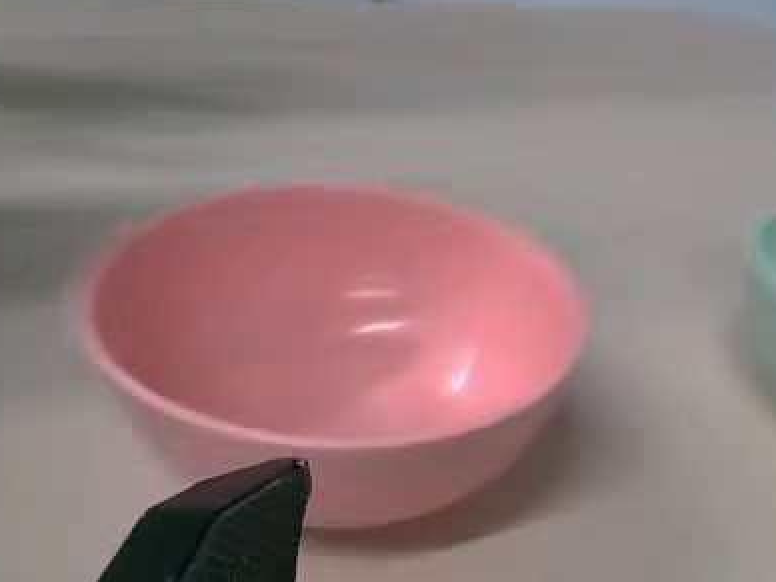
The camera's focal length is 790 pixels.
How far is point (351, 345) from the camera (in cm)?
27.1
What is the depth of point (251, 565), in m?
0.08
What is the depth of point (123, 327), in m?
0.21
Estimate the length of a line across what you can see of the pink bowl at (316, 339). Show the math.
Physical size ≈ 12.6 cm
Opposite edges: (107, 259), (542, 425)
Size in the image = sqrt((542 - 107)^2 + (425 - 259)^2) = 466 px
